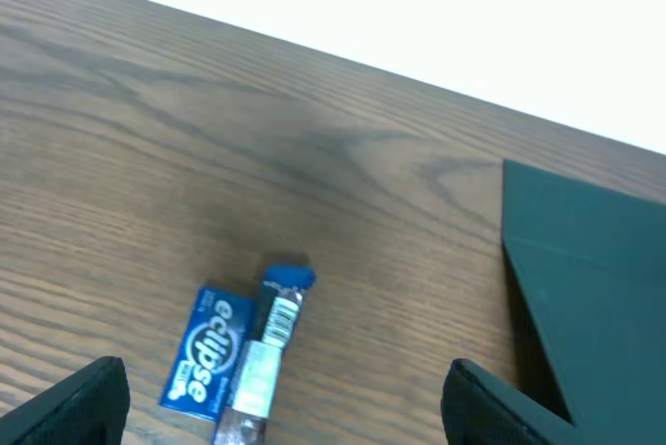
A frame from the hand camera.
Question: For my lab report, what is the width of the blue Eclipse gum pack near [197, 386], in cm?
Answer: 3.5 cm.

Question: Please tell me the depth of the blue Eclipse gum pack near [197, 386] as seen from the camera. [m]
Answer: 0.249 m.

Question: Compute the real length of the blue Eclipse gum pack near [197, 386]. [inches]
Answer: 3.0 in.

